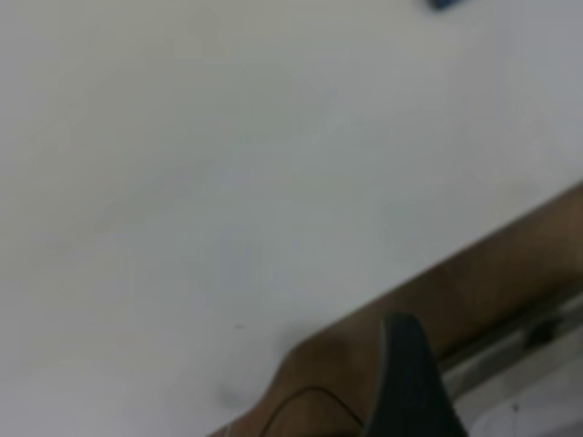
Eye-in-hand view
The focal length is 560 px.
distance camera the surface at x=457, y=146
Give it in centimetres. Number only.
44.7

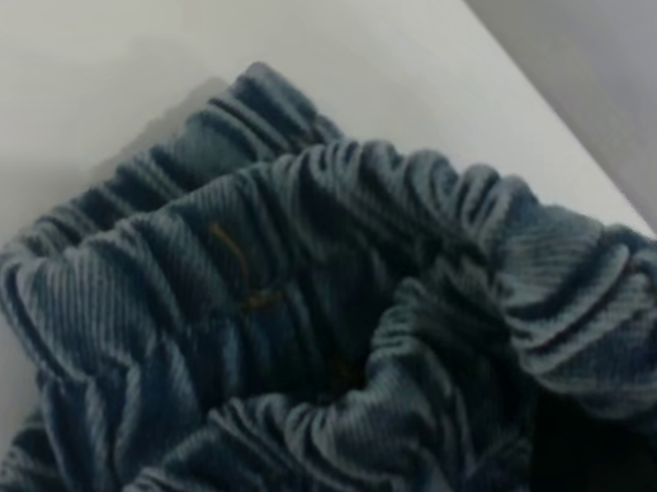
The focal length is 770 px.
distance camera the surface at x=197, y=485
Give it in centimetres. Number only.
10.9

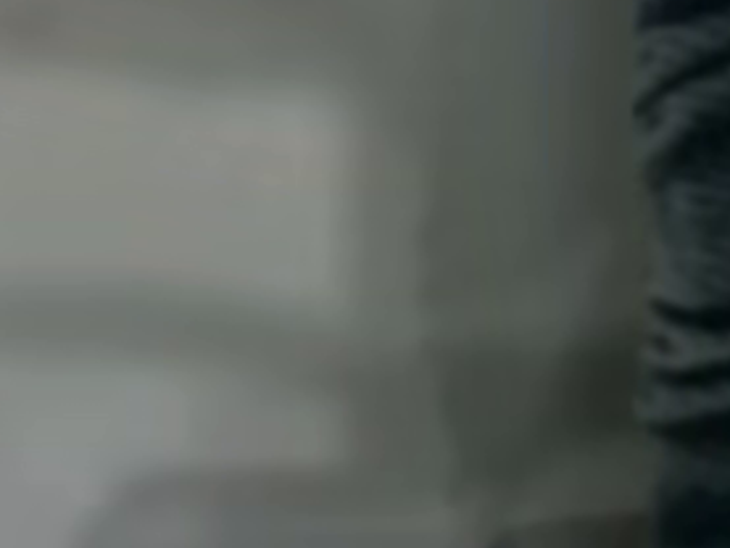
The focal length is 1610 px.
distance camera the surface at x=488, y=64
Give it in centimetres. Number only.
11.7

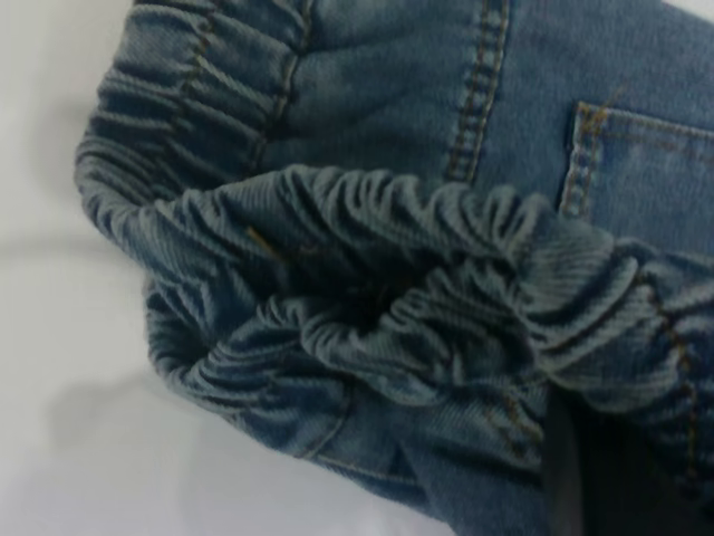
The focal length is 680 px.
distance camera the surface at x=36, y=408
Give it in centimetres. Number only.
16.4

